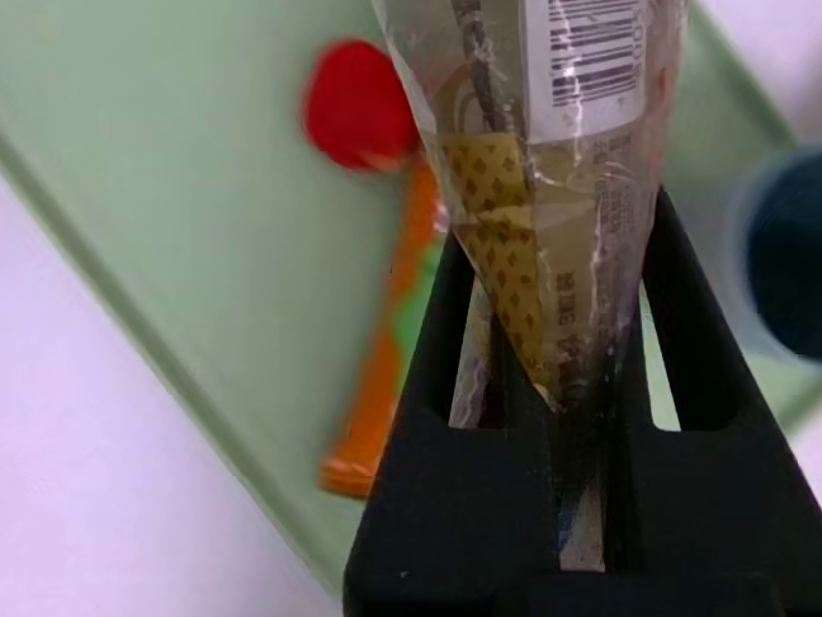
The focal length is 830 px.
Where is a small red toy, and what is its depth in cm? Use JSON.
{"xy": [357, 108], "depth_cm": 30.5}
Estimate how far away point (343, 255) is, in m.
0.329
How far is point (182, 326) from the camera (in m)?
0.315
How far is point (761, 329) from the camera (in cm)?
25.0
